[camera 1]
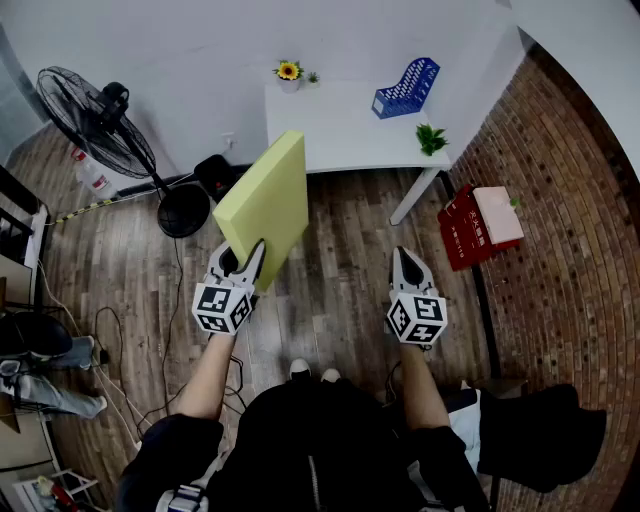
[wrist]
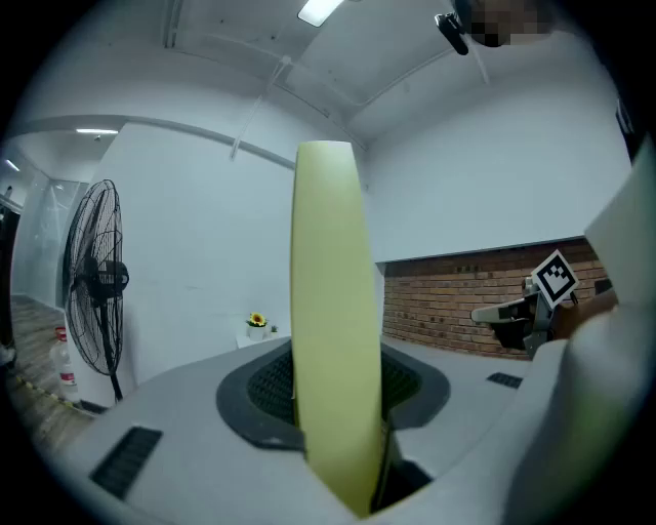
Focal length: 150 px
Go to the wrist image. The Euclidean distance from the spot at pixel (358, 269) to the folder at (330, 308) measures 0.029 metres.
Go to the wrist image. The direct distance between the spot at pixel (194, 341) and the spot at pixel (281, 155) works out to 1.464 metres.
